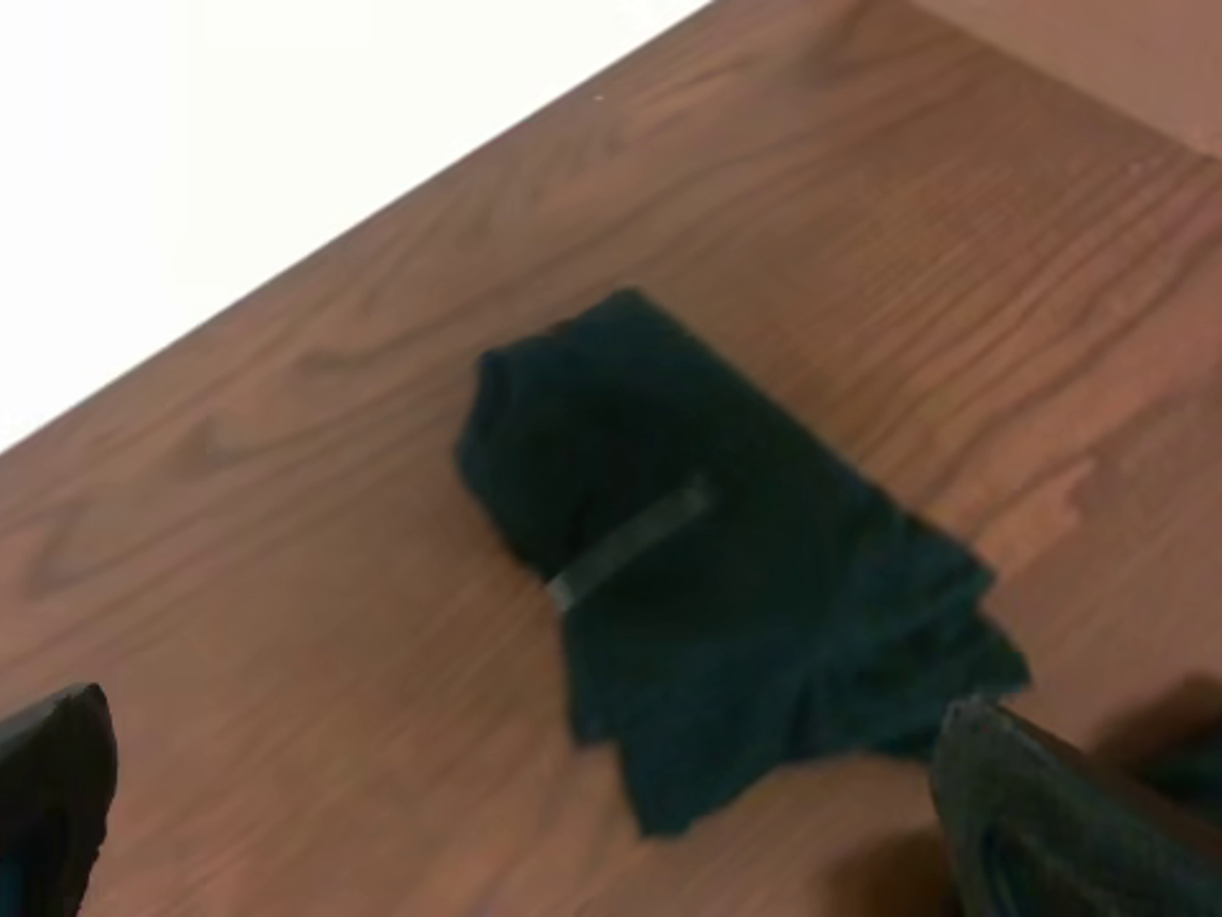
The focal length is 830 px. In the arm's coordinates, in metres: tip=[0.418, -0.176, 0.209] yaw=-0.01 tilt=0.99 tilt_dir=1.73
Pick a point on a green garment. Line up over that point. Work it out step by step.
Green garment: at (777, 638)
Going straight down, the gripper lands at: (689, 886)
Offset right in the image ≈ 0.038 m
Offset up in the image ≈ 0.071 m
Image right, in the arm's axes = (cos(yaw), sin(yaw)) = (cos(-0.01), sin(-0.01)) = (1.000, -0.010)
Image up, in the arm's axes = (-sin(yaw), cos(yaw)) = (0.010, 1.000)
Move = offset right × image right + offset up × image up = 0.038 × (1.000, -0.010) + 0.071 × (0.010, 1.000) = (0.039, 0.071) m
Target = tip + move = (0.418, -0.176) + (0.039, 0.071) = (0.457, -0.105) m
Distance to move = √(0.039² + 0.071²) = 0.081 m
Lined up to begin with (within 0.02 m)? 0.081 ≥ 0.02, so no
